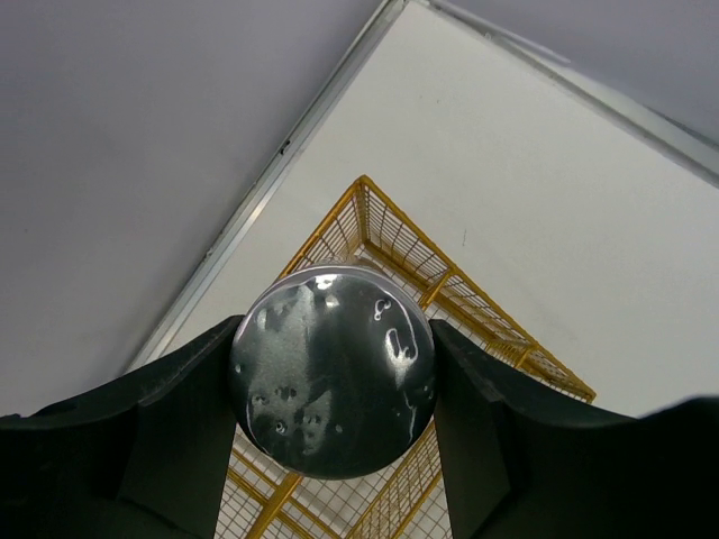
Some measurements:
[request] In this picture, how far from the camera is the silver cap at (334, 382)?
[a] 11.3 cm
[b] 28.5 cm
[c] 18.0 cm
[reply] [a]
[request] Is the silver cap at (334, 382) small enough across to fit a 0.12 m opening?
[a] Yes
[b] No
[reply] [a]
